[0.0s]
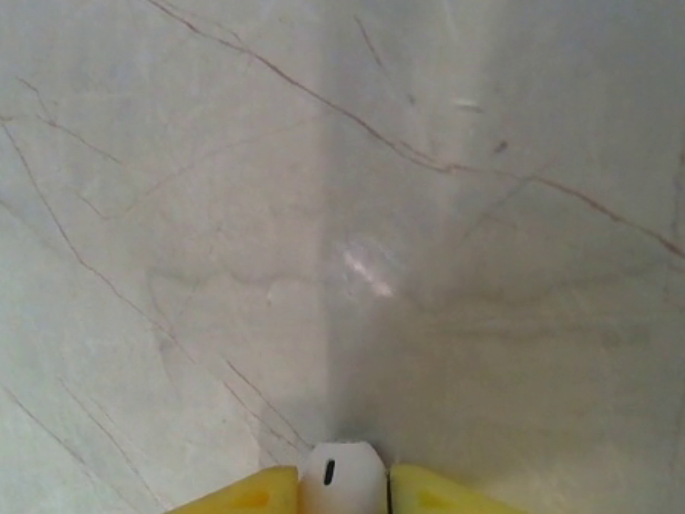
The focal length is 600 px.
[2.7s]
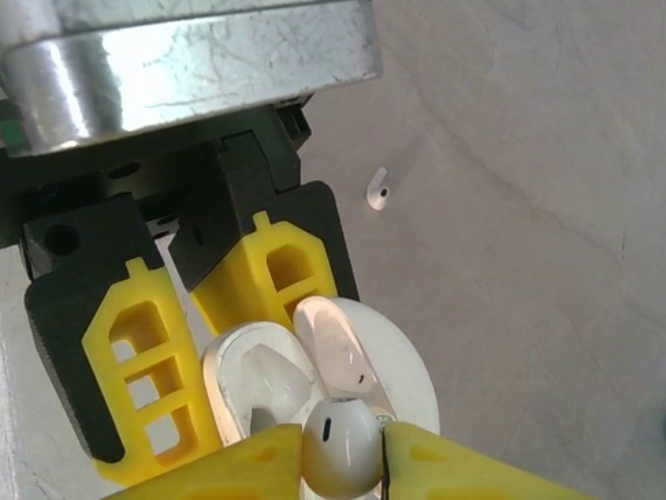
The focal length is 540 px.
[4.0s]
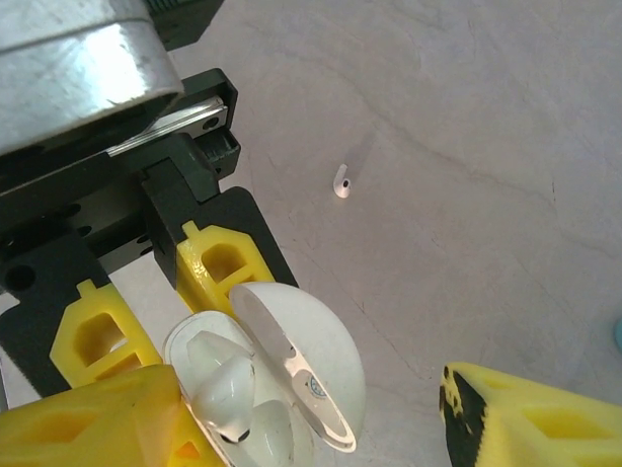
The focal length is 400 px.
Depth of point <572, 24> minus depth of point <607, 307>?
10 cm

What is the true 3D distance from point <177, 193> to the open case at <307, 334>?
5 cm

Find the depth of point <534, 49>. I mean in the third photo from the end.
7 cm

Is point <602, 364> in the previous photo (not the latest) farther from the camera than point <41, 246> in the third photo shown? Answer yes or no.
yes

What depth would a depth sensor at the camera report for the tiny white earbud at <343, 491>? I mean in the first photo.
8 cm

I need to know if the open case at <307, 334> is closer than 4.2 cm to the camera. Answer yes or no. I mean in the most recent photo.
no

